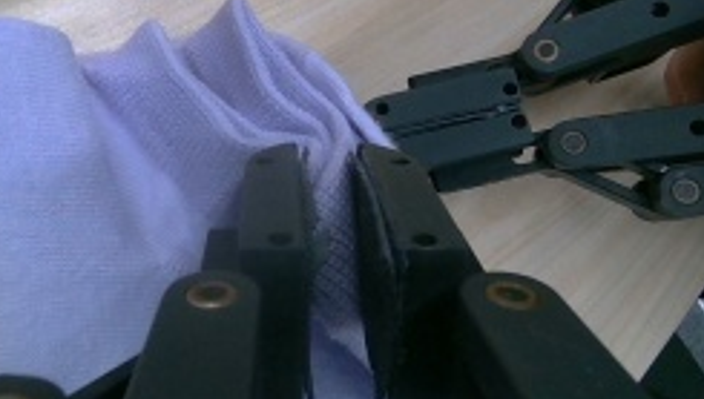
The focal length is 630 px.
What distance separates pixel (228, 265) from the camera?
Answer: 84 millimeters
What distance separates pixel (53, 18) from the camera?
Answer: 125 millimeters
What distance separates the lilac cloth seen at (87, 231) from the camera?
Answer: 96 millimeters
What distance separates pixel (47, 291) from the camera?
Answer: 92 millimeters
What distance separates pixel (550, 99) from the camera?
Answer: 204 millimeters
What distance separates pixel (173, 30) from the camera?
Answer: 140 millimeters
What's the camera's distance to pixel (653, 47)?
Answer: 140 millimeters
